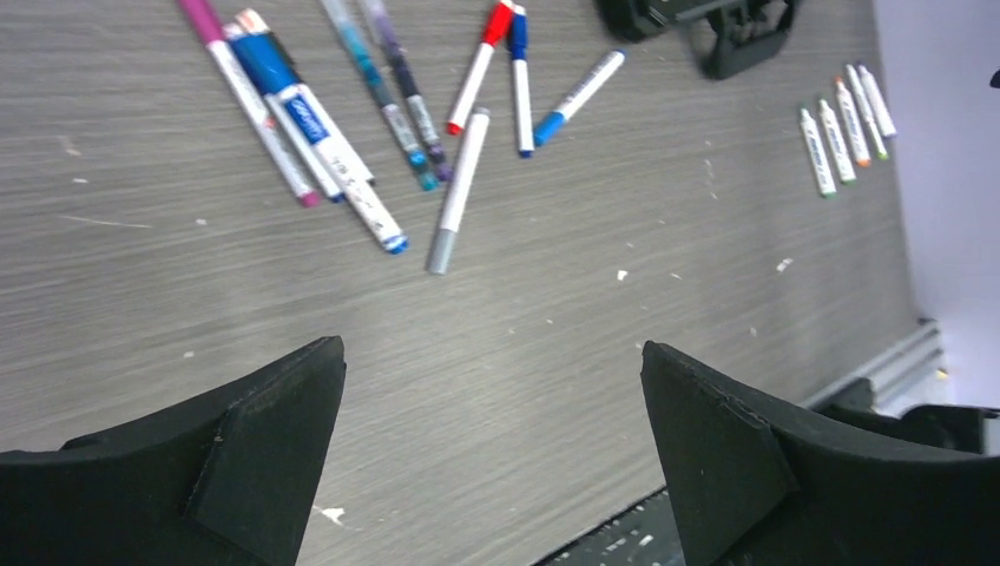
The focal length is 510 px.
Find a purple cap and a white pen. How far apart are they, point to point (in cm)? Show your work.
Purple cap: at (203, 26), depth ≈ 27.5 cm
White pen: at (814, 142), depth ≈ 56.5 cm
Difference in the image plane ≈ 51.4 cm
Depth difference = 56.5 - 27.5 = 29.0 cm
Distance = sqrt(difference in the image plane^2 + depth difference^2) = sqrt(51.4^2 + 29.0^2) = 59.0 cm
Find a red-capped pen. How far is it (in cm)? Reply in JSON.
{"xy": [491, 38], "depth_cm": 36.1}
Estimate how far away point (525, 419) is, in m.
0.380
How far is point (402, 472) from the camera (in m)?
0.334
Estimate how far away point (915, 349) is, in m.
0.685
